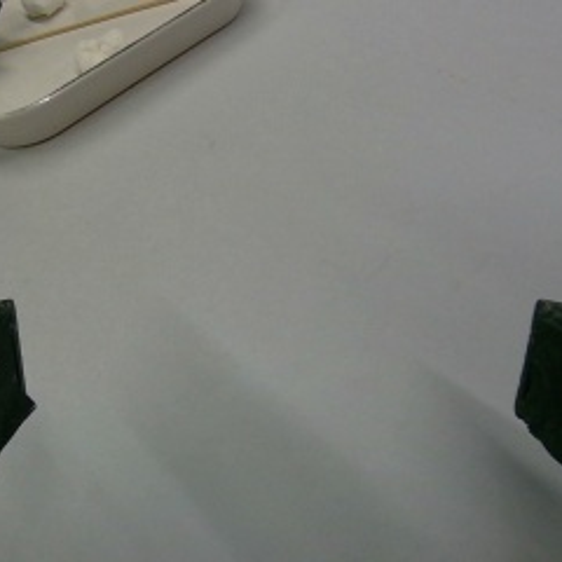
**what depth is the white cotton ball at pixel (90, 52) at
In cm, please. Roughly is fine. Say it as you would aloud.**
Twenty-one centimetres

